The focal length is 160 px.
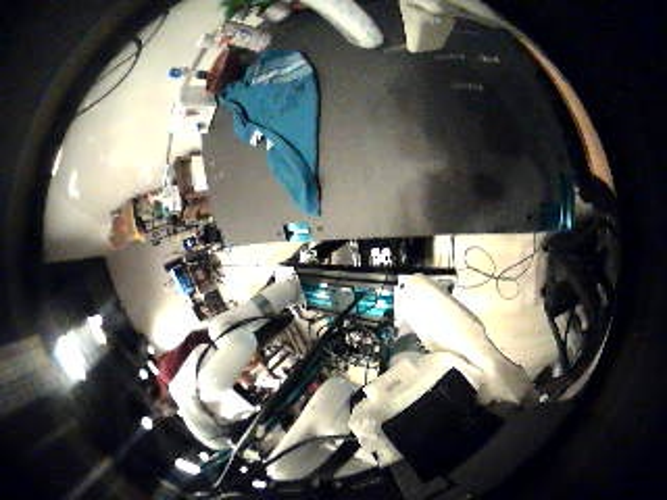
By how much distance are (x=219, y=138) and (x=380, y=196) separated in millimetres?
650

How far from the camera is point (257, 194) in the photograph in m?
0.406

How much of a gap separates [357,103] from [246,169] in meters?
0.356

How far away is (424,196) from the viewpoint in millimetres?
197

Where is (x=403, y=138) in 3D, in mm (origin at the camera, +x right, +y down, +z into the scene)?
(100, -154, 183)

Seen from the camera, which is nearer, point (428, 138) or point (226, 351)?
point (428, 138)

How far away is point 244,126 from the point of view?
29.7 centimetres

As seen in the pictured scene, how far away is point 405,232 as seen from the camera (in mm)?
229

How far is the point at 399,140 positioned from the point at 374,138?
1.52 inches

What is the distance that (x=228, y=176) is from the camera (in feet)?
1.562

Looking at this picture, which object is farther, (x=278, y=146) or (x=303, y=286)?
(x=303, y=286)

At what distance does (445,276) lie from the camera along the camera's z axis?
0.280 meters

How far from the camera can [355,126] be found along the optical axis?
21.3 cm

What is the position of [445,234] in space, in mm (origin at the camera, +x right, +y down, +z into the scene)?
(161, -18, 196)

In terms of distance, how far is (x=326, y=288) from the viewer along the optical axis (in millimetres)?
479

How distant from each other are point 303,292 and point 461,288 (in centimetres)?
102.6

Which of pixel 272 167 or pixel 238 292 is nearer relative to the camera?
pixel 272 167

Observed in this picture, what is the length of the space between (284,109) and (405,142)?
249 millimetres

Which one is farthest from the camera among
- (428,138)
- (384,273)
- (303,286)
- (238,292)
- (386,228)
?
(238,292)

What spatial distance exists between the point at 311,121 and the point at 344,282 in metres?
0.387

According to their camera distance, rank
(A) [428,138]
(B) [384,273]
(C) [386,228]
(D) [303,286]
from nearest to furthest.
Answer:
(A) [428,138] → (C) [386,228] → (B) [384,273] → (D) [303,286]

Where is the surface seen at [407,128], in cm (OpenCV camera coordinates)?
(10.6, -16.7, 17.4)

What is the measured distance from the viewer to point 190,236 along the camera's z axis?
126.97 inches
